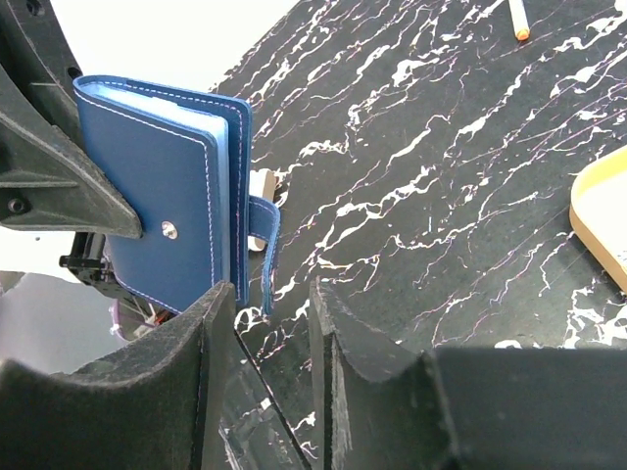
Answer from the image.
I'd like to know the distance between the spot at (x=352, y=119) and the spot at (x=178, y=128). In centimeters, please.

41.2 centimeters

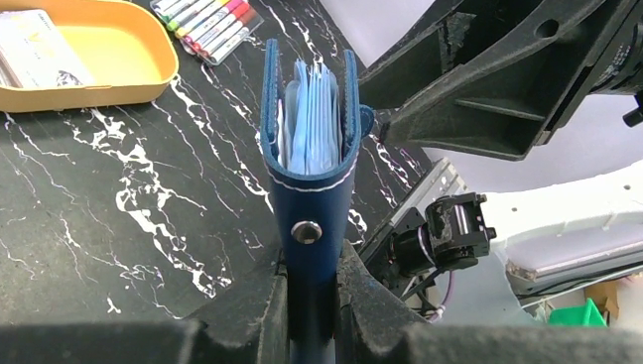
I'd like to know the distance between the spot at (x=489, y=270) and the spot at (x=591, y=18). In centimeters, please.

68.8 centimeters

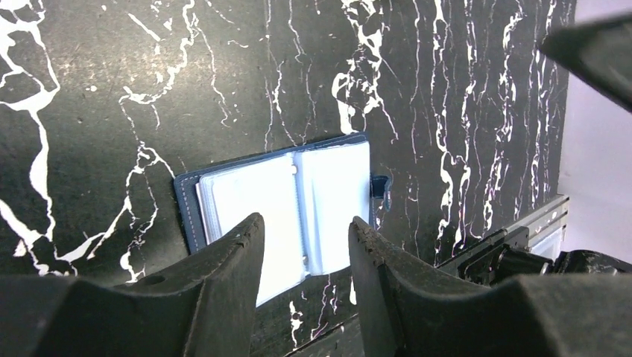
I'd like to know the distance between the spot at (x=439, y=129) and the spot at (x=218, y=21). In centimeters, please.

24.6 centimeters

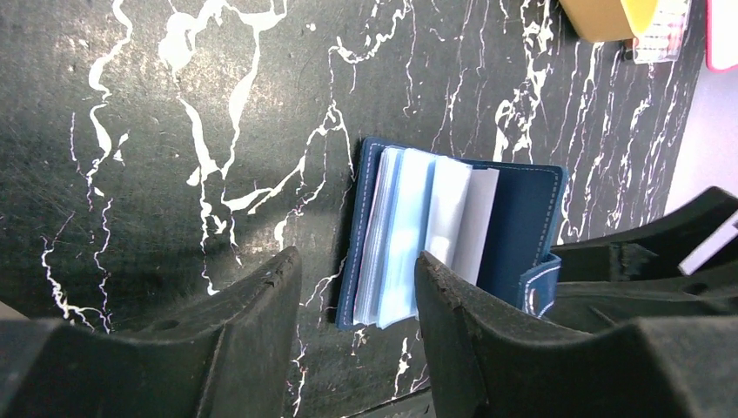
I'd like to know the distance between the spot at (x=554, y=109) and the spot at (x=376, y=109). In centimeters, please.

20.0 centimeters

